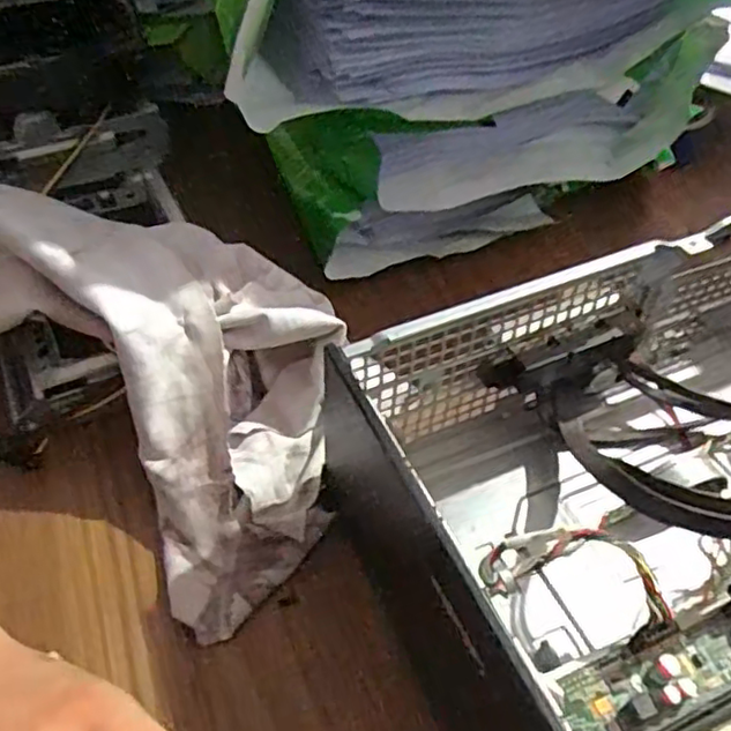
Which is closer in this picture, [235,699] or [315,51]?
[235,699]

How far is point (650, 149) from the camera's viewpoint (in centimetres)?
44.3

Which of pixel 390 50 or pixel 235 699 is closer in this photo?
pixel 235 699

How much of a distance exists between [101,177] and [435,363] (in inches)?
11.60

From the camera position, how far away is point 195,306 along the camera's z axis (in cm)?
34.2

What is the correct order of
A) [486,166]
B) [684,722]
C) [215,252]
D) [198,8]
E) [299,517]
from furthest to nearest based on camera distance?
[198,8], [486,166], [215,252], [299,517], [684,722]

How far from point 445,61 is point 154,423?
24.7cm

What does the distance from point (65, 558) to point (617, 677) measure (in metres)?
0.23

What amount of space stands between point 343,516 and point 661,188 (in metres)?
0.42

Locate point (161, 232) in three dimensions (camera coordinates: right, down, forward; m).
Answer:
(-0.110, -0.072, 0.378)

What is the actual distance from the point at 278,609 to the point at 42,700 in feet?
0.39

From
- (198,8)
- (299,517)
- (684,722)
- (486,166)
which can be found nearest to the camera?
(684,722)

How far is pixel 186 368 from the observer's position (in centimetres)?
33.4

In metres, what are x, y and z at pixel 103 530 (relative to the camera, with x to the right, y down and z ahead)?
(-0.121, 0.076, 0.332)

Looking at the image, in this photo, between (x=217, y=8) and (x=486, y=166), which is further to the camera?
(x=217, y=8)

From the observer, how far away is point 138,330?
1.049 feet

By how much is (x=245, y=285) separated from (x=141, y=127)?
185 millimetres

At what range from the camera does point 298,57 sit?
36.6 centimetres

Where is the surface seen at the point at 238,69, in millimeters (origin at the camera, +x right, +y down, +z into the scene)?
(-59, -138, 324)

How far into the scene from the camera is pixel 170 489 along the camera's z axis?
32.4 cm

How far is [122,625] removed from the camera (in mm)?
305

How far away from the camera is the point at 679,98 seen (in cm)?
41.7

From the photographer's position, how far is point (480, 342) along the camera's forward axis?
0.32 meters
